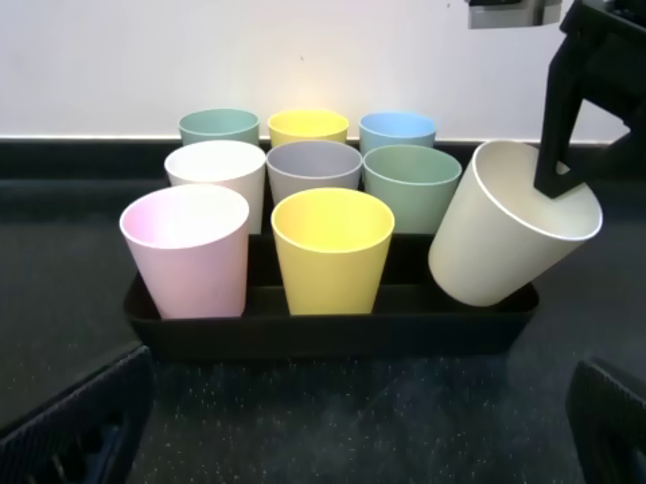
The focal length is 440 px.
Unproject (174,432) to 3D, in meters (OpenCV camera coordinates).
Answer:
(-0.085, 0.110, 0.252)

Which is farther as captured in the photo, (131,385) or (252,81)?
(252,81)

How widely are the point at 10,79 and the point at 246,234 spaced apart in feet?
1.379

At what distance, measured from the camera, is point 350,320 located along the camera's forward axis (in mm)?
275

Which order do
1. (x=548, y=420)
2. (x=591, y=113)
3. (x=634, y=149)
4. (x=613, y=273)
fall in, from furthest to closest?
(x=591, y=113)
(x=613, y=273)
(x=548, y=420)
(x=634, y=149)

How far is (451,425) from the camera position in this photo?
0.840ft

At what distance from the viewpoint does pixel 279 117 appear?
442 mm

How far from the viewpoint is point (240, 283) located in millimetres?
294

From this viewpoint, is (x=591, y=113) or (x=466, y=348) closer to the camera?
(x=466, y=348)

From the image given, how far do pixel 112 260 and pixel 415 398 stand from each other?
0.957ft

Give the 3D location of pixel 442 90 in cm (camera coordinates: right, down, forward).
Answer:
(14.2, -18.0, 51.4)

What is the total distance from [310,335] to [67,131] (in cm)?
43.9

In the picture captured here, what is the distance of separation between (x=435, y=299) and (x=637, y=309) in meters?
0.166

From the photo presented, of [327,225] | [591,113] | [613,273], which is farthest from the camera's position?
[591,113]

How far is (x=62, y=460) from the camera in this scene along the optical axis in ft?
0.233

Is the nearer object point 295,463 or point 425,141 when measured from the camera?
point 295,463

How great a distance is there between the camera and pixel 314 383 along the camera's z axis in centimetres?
28.2

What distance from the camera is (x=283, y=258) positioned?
27.4 cm

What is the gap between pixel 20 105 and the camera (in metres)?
0.521

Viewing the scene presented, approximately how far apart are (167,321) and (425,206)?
0.205 metres

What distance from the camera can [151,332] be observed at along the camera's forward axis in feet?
0.903

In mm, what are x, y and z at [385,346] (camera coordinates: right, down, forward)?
(42, 70, 292)

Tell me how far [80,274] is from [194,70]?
0.865 feet
